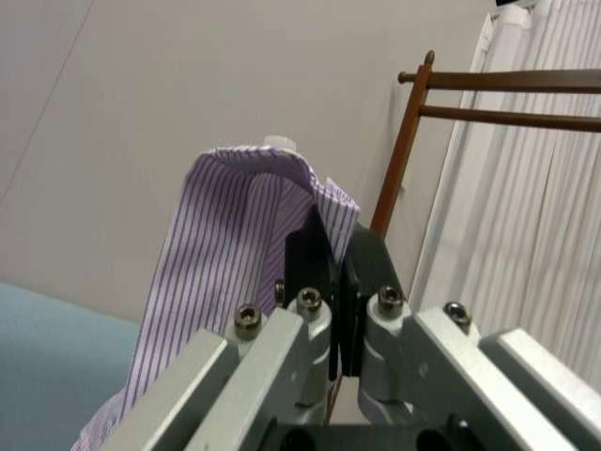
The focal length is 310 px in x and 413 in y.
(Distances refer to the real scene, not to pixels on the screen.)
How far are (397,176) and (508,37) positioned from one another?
2.328 ft

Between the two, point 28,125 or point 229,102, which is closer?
point 28,125

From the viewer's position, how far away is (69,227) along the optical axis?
42.3cm

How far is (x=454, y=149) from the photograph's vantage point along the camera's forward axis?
1.154 metres

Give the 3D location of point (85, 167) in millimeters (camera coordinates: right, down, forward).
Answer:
(-294, -62, 424)

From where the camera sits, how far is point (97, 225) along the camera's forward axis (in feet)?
1.451

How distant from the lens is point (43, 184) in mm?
399

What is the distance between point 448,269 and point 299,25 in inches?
33.53

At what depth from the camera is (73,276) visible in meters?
0.433

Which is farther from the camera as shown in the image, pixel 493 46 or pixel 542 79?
pixel 493 46

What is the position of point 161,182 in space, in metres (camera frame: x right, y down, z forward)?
(-0.218, -0.054, 0.490)

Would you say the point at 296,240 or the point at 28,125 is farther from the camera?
the point at 28,125

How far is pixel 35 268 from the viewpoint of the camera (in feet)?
1.331

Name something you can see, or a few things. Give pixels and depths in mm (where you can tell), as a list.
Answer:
- shirt [216,226]
- dark wooden rack [401,151]: 900 mm

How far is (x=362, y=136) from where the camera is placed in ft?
2.686

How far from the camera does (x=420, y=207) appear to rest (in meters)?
1.078

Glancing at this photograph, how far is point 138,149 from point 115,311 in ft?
0.624

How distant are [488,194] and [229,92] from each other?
1007 mm
